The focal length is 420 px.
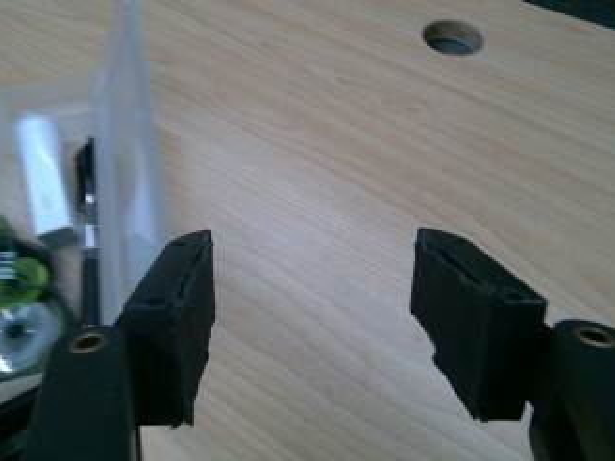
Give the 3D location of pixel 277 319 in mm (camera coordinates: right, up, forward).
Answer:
(-16, -46, 216)

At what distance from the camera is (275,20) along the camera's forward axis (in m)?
0.357

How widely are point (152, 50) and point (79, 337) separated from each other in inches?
12.79

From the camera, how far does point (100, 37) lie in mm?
338

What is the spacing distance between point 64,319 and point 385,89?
259 mm

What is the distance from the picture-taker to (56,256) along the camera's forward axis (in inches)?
9.01

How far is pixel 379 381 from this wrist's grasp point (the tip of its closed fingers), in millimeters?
116

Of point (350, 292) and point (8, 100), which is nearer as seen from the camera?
point (350, 292)

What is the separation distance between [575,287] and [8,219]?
32.7 centimetres

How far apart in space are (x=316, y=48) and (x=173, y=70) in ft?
0.375

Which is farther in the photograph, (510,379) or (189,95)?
(189,95)

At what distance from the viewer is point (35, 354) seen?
187 millimetres

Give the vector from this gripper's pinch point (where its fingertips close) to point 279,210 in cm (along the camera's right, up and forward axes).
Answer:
(-1.8, 1.9, 13.9)

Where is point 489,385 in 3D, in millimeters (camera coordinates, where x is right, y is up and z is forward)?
(31, -26, 73)

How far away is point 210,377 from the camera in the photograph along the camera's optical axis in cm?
19.9

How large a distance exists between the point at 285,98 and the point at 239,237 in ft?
0.395

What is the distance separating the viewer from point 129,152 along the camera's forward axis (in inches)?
10.71

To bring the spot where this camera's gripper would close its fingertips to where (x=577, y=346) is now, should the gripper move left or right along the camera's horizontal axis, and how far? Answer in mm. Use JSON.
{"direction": "right", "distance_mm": 39}

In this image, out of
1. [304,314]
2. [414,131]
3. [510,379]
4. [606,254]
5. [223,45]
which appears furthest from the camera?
[223,45]

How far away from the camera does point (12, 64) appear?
1.040ft

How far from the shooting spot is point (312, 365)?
205 millimetres

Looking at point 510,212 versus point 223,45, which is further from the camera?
point 223,45

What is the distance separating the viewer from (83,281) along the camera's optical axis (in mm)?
212

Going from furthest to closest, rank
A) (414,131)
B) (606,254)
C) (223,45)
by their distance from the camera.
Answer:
(223,45), (414,131), (606,254)

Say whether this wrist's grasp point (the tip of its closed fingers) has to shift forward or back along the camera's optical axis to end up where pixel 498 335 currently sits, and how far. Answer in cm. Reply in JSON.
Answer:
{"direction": "back", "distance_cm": 4.2}

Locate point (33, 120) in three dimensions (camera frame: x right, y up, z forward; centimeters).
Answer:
(-17.3, 7.0, 25.1)

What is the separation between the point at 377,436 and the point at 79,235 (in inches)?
7.53
